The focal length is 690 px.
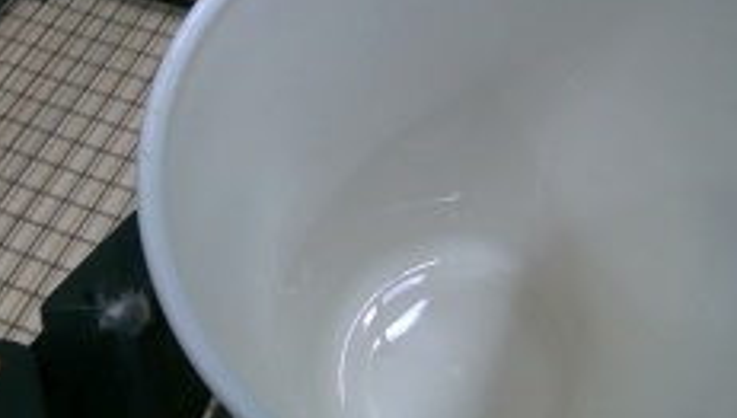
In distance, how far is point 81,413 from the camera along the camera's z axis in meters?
0.072

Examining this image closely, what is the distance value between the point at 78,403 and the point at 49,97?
0.949ft

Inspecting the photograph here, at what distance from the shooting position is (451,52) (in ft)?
0.287

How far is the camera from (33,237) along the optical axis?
0.293 m

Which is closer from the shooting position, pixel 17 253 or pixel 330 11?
pixel 330 11

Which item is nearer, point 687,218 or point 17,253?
point 687,218

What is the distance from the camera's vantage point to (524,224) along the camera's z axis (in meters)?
0.121

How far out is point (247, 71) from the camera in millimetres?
70

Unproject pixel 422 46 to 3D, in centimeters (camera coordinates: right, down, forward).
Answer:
(0.7, -2.0, 8.5)

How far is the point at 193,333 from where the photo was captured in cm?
5.5

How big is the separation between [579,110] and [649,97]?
0.011m

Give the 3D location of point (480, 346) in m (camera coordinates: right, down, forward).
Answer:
(0.021, 0.026, 0.131)

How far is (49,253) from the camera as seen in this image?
0.289m

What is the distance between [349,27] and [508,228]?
59 mm

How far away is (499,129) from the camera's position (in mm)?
100

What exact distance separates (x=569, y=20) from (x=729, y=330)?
39mm
